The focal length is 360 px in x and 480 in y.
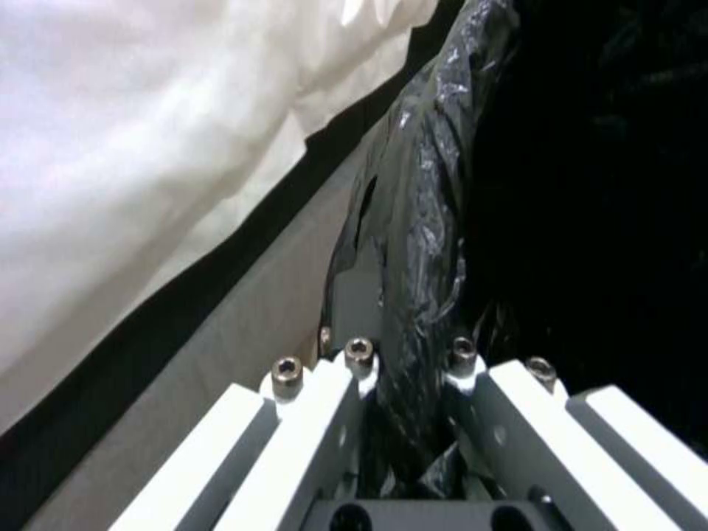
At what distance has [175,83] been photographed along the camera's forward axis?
22.2cm

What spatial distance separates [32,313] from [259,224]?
258mm

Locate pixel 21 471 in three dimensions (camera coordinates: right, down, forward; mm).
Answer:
(-238, 111, 257)

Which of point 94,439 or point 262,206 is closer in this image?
point 94,439

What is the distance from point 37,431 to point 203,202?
0.564 feet

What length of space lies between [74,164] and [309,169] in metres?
0.329

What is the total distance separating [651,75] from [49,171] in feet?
0.940

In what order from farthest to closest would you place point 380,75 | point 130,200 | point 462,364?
point 380,75
point 130,200
point 462,364

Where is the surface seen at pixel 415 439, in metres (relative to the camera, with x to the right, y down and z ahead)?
(0.016, 0.033, 0.092)

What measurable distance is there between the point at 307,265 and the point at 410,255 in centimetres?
43.9

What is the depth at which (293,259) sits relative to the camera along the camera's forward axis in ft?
1.628

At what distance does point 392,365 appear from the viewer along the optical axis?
9.4cm

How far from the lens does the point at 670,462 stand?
2.46 inches

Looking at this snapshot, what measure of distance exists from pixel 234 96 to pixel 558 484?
0.270 metres

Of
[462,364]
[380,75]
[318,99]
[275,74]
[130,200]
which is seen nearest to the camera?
[462,364]

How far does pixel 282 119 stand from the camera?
343mm

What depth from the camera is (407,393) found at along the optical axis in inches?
3.63

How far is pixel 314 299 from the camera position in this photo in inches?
22.37

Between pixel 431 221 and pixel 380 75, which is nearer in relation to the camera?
pixel 431 221

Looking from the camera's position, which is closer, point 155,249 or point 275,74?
point 155,249

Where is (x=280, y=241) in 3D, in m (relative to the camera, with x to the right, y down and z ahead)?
(-0.095, -0.024, 0.475)

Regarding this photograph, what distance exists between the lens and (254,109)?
0.292 metres

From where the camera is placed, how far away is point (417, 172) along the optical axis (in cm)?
10.3
